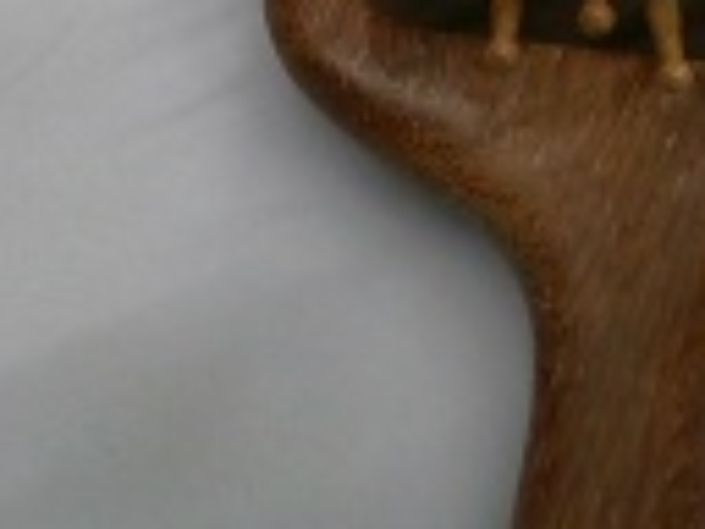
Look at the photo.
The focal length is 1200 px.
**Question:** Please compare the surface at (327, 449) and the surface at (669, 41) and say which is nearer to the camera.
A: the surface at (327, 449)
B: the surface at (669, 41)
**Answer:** B

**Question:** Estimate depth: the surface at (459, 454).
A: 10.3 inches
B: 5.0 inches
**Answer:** B

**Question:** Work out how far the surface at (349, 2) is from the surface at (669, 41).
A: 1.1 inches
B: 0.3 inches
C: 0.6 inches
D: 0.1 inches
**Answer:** A

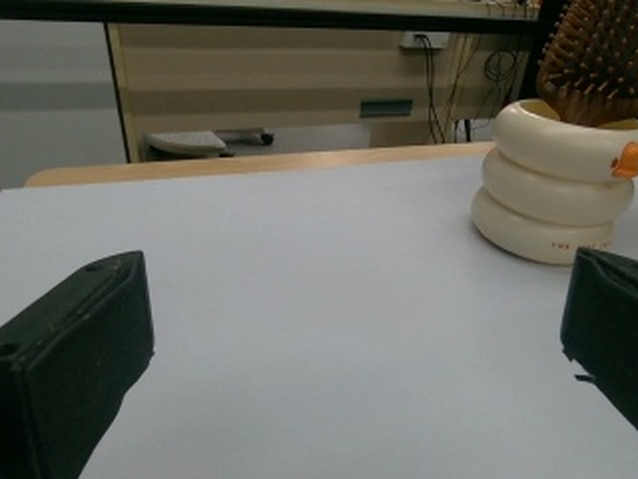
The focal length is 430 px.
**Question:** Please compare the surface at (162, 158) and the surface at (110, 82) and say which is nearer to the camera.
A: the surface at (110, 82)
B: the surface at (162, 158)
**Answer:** A

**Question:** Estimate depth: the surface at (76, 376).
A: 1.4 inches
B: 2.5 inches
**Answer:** B

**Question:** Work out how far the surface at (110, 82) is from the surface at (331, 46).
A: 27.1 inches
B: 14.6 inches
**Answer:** A

